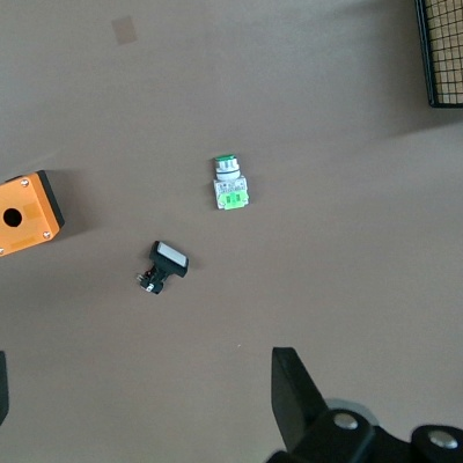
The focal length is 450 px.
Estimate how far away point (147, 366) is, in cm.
61.0
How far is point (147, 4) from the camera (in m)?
0.52
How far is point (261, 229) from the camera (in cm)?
57.6
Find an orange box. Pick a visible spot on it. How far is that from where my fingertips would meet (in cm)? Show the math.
Where the fingertips would meet: at (142, 359), depth ≈ 16.4 cm
Orange box: at (19, 211), depth ≈ 50.3 cm
Ahead = object depth - fingertip depth = 50.3 - 16.4 = 33.9 cm
Right of the fingertips ≈ -15.9 cm
Down from the fingertips ≈ -3.9 cm
Total distance = sqrt(ahead^2 + right^2 + down^2) = sqrt(33.9^2 + (-15.9)^2 + (-3.9)^2) = 37.6 cm
